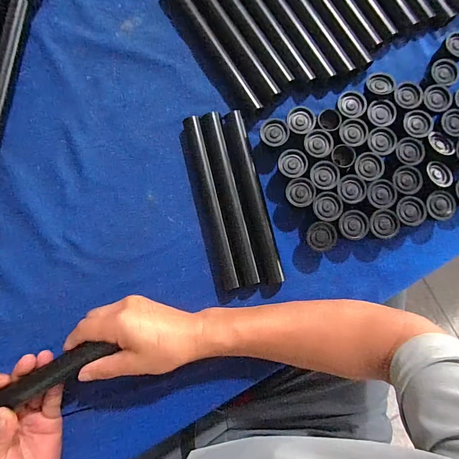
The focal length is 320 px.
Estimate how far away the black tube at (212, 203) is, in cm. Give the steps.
Edges: (187, 118), (230, 291)
True span ≈ 22.8 cm
Apparent span = √((230 − 187)² + (291 − 118)²) = 178 px
Depth = focal length × true span ÷ apparent span = 320 × 22.8 ÷ 178 = 41.0 cm
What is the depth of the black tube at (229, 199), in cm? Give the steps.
Edges: (207, 113), (250, 285)
True span ≈ 22.2 cm
Apparent span = √((250 − 207)² + (285 − 113)²) = 177 px
Depth = focal length × true span ÷ apparent span = 320 × 22.2 ÷ 177 = 40.1 cm
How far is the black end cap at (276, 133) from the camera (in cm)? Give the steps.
Edges: (259, 133), (289, 133)
True span ≈ 3.8 cm
Apparent span = 289 − 259 = 30 px
Depth = focal length × true span ÷ apparent span = 320 × 3.8 ÷ 30 = 40.5 cm
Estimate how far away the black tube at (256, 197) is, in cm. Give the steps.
Edges: (229, 113), (274, 284)
True span ≈ 22.4 cm
Apparent span = √((274 − 229)² + (284 − 113)²) = 177 px
Depth = focal length × true span ÷ apparent span = 320 × 22.4 ÷ 177 = 40.5 cm
